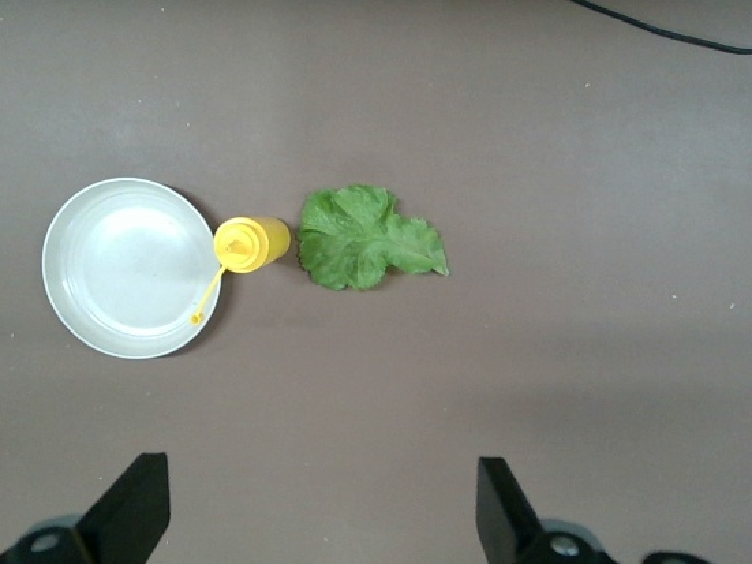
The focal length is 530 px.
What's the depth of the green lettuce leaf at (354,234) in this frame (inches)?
Its depth is about 22.1 in.
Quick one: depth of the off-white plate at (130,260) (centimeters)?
I'd say 58.7 cm.
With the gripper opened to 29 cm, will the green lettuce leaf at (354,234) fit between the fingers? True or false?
true
